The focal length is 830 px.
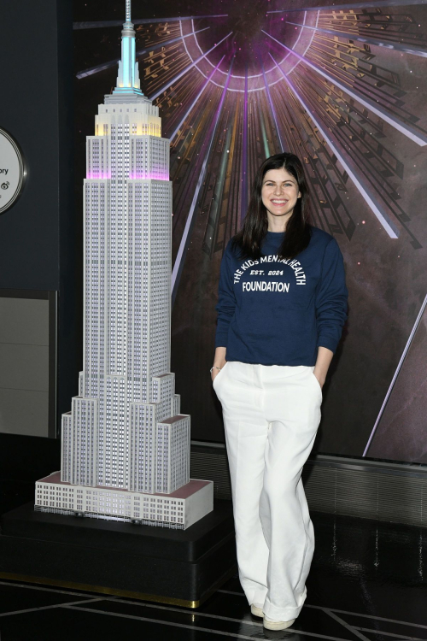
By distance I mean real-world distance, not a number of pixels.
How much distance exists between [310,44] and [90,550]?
263 centimetres

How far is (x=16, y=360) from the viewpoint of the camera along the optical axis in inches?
178

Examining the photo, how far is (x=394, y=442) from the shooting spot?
4098mm

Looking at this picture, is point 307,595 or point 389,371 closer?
point 307,595

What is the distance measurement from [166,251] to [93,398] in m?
0.66

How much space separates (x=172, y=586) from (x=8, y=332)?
6.59ft

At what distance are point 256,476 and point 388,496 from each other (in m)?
1.50

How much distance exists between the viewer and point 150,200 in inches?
125

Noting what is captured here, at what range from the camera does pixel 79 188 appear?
4.57 m

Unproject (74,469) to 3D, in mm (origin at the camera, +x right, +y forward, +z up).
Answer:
(-555, 3318, -596)

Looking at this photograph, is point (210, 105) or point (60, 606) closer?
point (60, 606)

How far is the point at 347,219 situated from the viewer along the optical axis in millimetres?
4098

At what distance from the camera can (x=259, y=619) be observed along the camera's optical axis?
9.55 ft

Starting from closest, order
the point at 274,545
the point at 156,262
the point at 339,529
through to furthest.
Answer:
the point at 274,545
the point at 156,262
the point at 339,529

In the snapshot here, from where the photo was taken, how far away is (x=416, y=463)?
4.08 m

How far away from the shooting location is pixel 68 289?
4586 millimetres

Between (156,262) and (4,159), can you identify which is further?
(4,159)

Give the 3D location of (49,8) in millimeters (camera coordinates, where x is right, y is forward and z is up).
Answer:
(-866, 4395, 1649)

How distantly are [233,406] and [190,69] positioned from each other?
7.33 ft

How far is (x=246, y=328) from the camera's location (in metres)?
2.80

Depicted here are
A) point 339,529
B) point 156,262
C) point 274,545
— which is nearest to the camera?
point 274,545

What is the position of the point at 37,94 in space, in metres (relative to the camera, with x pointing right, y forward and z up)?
(-0.95, 4.45, 1.21)

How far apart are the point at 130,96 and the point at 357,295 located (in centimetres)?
155
